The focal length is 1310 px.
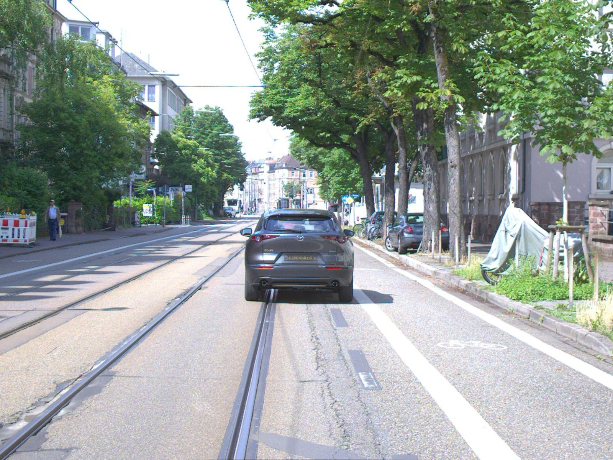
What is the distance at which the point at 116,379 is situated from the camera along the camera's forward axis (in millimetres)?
11833

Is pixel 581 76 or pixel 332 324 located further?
pixel 581 76

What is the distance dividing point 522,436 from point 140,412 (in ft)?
9.31

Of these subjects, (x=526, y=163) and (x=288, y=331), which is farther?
(x=526, y=163)

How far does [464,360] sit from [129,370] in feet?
12.0

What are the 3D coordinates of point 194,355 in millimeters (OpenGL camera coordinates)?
(-1164, -1293, -13637)

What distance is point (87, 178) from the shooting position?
7162cm

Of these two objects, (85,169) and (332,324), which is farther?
(85,169)

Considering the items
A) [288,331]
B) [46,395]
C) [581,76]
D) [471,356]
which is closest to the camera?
[46,395]

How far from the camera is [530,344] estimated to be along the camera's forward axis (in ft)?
52.2

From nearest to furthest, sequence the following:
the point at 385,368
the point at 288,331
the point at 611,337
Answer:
the point at 385,368 < the point at 611,337 < the point at 288,331

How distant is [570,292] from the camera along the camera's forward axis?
69.8 feet

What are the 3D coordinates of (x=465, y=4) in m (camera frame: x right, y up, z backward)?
(4.39, 6.17, -36.24)

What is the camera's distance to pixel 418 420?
9.59 metres

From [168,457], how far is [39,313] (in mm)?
11566

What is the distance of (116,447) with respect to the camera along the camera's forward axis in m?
8.50

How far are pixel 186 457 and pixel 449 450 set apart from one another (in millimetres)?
1705

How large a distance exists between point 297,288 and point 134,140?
55.6m

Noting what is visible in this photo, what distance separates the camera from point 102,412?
9832 mm

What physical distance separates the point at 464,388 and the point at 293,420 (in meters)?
2.47

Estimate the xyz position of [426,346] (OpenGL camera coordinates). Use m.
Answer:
(1.39, -1.34, -15.23)

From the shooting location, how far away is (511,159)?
2136 inches

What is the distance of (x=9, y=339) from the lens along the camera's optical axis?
50.7 feet
